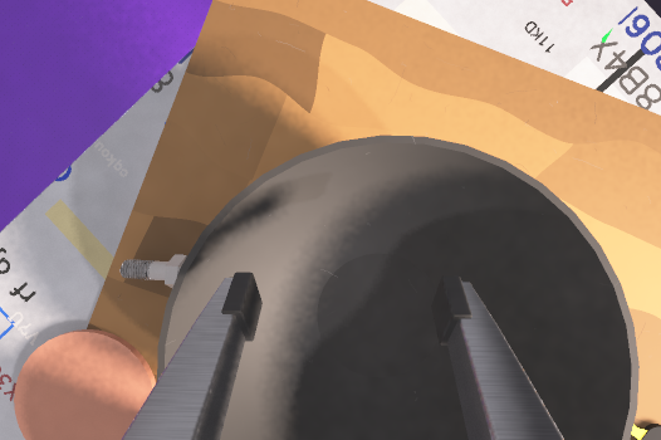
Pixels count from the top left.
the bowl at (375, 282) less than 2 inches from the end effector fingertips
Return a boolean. false
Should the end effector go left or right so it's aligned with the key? right
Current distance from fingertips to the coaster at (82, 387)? 8.3 inches
